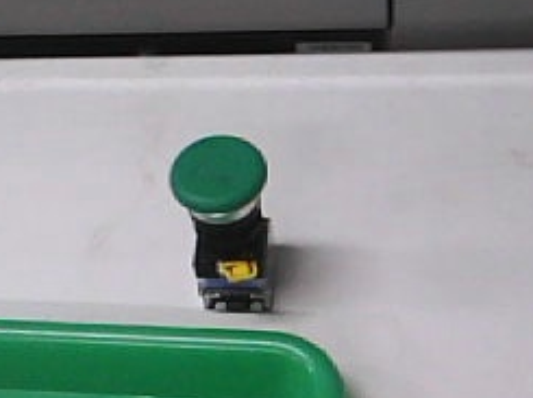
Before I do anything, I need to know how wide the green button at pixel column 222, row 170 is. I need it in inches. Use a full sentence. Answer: The green button at pixel column 222, row 170 is roughly 1.5 inches across.
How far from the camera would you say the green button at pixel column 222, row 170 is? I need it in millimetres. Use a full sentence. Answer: The green button at pixel column 222, row 170 is at a depth of 412 millimetres.
